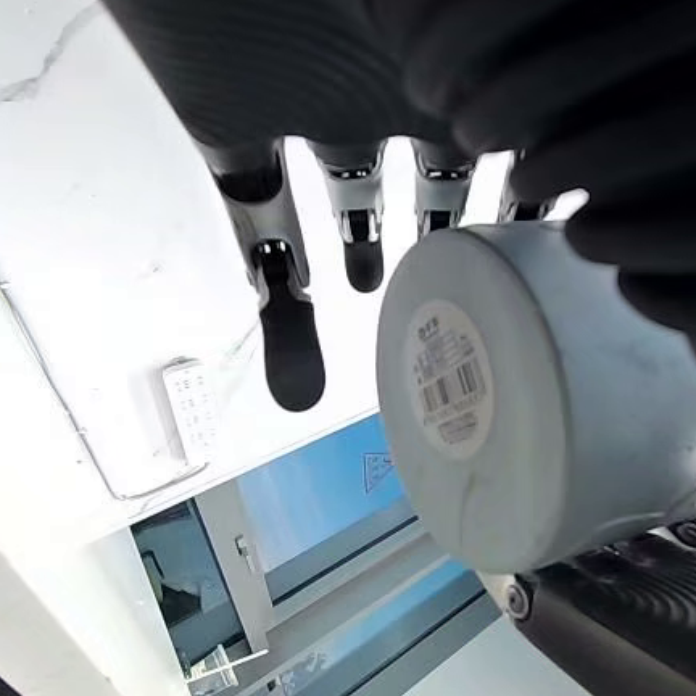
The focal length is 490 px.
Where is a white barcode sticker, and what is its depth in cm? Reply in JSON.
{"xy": [451, 389], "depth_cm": 11.4}
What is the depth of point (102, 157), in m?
0.618
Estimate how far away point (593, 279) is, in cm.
9.0
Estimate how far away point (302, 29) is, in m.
0.061
